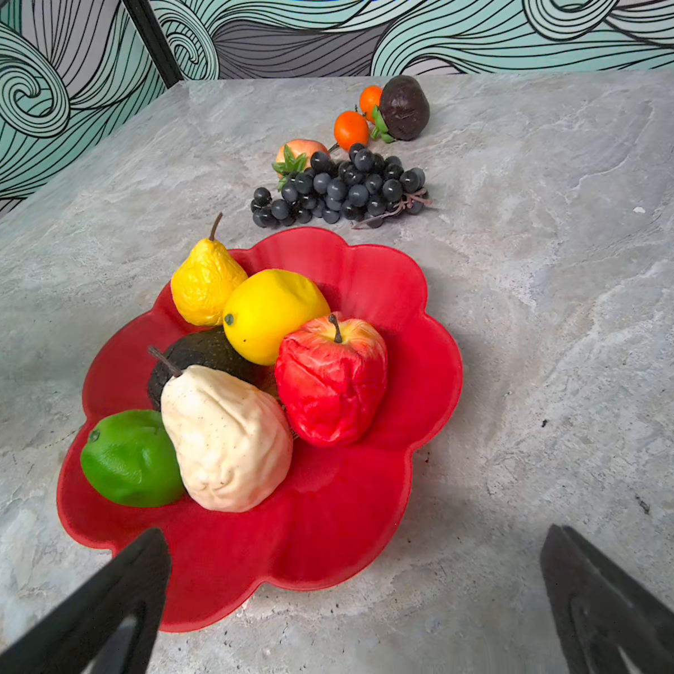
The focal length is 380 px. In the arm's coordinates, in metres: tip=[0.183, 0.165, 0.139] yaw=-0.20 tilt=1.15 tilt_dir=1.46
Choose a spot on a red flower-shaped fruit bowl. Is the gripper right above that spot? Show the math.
Red flower-shaped fruit bowl: pixel (318, 529)
Spot straight below the gripper: (398, 604)
Gap right in the picture ≈ -0.039 m
Gap up in the picture ≈ 0.030 m
Picture right, in the arm's axes = (cos(yaw), sin(yaw)) = (cos(-0.20), sin(-0.20)) = (0.980, -0.199)
Picture up, in the arm's axes = (-sin(yaw), cos(yaw)) = (0.199, 0.980)
Move = gap right × picture right + gap up × picture up = -0.039 × (0.980, -0.199) + 0.030 × (0.199, 0.980) = (-0.032, 0.037) m
Target = tip + move = (0.183, 0.165) + (-0.032, 0.037) = (0.151, 0.202) m
Distance to move = √((-0.032)² + 0.037²) = 0.049 m
Lined up (within 0.02 m)? 0.049 ≥ 0.02, so no
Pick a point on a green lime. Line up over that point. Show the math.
Green lime: pixel (127, 455)
Spot straight below the gripper: (398, 604)
Gap right in the picture ≈ -0.137 m
Gap up in the picture ≈ 0.060 m
Picture right, in the arm's axes = (cos(yaw), sin(yaw)) = (cos(-0.20), sin(-0.20)) = (0.980, -0.199)
Picture up, in the arm's axes = (-sin(yaw), cos(yaw)) = (0.199, 0.980)
Move = gap right × picture right + gap up × picture up = -0.137 × (0.980, -0.199) + 0.060 × (0.199, 0.980) = (-0.122, 0.086) m
Target = tip + move = (0.183, 0.165) + (-0.122, 0.086) = (0.061, 0.251) m
Distance to move = √((-0.122)² + 0.086²) = 0.149 m
Lined up before moving (within 0.02 m)? 0.149 ≥ 0.02, so no
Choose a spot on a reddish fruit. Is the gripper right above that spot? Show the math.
Reddish fruit: pixel (333, 354)
Spot straight below the gripper: (398, 604)
Gap right in the picture ≈ -0.020 m
Gap up in the picture ≈ 0.100 m
Picture right, in the arm's axes = (cos(yaw), sin(yaw)) = (cos(-0.20), sin(-0.20)) = (0.980, -0.199)
Picture up, in the arm's axes = (-sin(yaw), cos(yaw)) = (0.199, 0.980)
Move = gap right × picture right + gap up × picture up = -0.020 × (0.980, -0.199) + 0.100 × (0.199, 0.980) = (0.000, 0.102) m
Target = tip + move = (0.183, 0.165) + (0.000, 0.102) = (0.183, 0.267) m
Distance to move = √(0.000² + 0.102²) = 0.102 m
Lined up (within 0.02 m)? 0.102 ≥ 0.02, so no
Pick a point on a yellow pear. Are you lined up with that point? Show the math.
Yellow pear: pixel (210, 274)
Spot straight below the gripper: (398, 604)
Gap right in the picture ≈ -0.114 m
Gap up in the picture ≈ 0.179 m
Picture right, in the arm's axes = (cos(yaw), sin(yaw)) = (cos(-0.20), sin(-0.20)) = (0.980, -0.199)
Picture up, in the arm's axes = (-sin(yaw), cos(yaw)) = (0.199, 0.980)
Move = gap right × picture right + gap up × picture up = -0.114 × (0.980, -0.199) + 0.179 × (0.199, 0.980) = (-0.076, 0.198) m
Target = tip + move = (0.183, 0.165) + (-0.076, 0.198) = (0.107, 0.363) m
Distance to move = √((-0.076)² + 0.198²) = 0.212 m
Lined up (within 0.02 m)? 0.212 ≥ 0.02, so no
